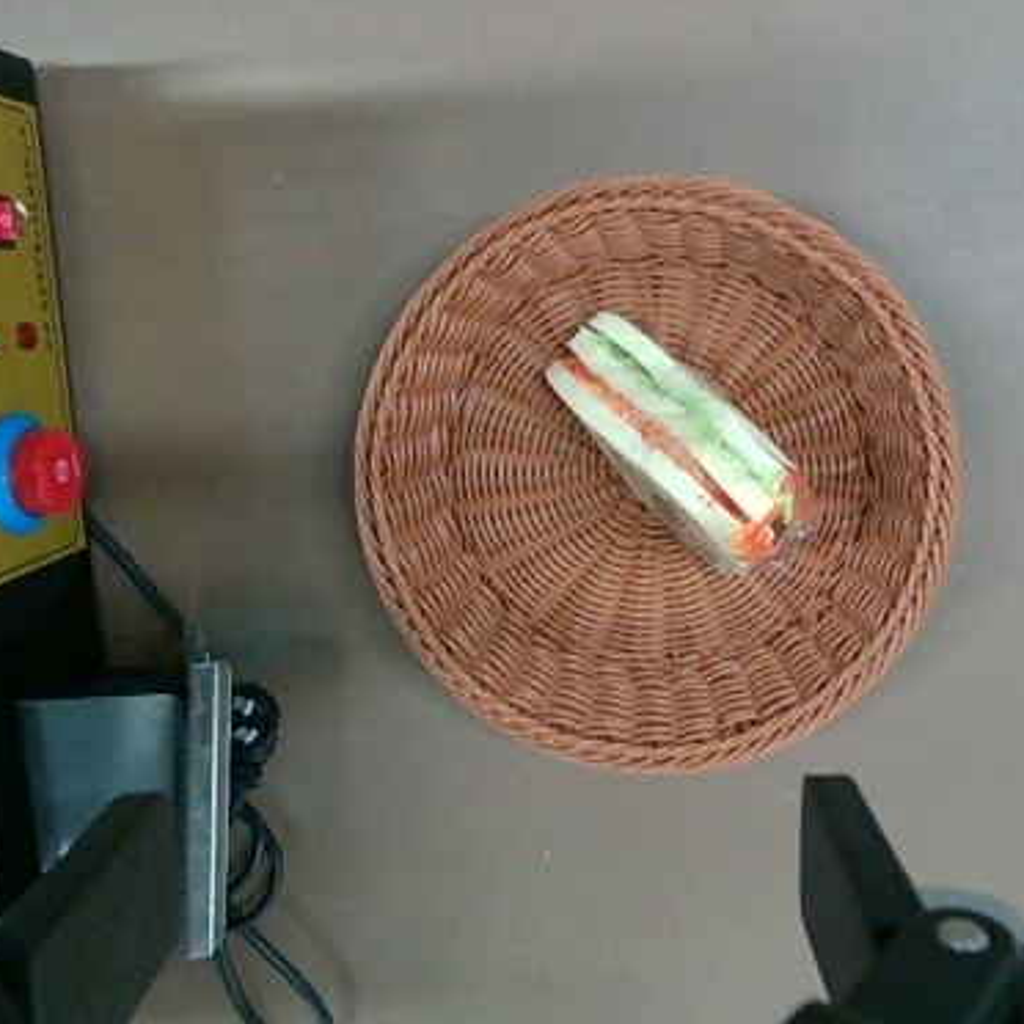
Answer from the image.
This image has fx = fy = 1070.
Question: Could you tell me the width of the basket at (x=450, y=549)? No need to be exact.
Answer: 0.29m.

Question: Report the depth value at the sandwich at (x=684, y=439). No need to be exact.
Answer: 0.47m.

